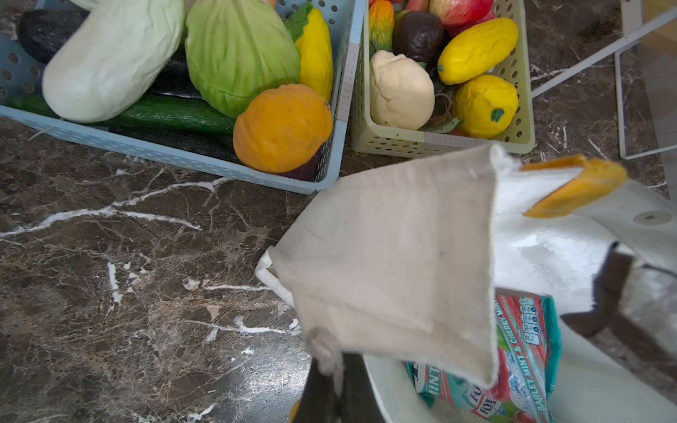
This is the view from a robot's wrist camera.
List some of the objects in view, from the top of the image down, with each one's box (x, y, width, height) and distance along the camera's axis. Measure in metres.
1. green cabbage: [185, 0, 115, 118]; 0.182 m
2. white gourd: [42, 0, 143, 123]; 0.174 m
3. green plastic basket: [351, 0, 184, 157]; 0.258 m
4. dark purple eggplant: [392, 11, 52, 52]; 0.280 m
5. beige round vegetable: [370, 50, 65, 80]; 0.239 m
6. dark purple eggplant: [146, 74, 57, 26]; 0.235 m
7. yellow lemon: [452, 75, 67, 64]; 0.275 m
8. orange round fruit: [233, 84, 100, 89]; 0.181 m
9. green cucumber: [8, 94, 227, 41]; 0.220 m
10. dark purple eggplant: [109, 127, 133, 37]; 0.255 m
11. candy packet: [406, 295, 155, 128]; 0.219 m

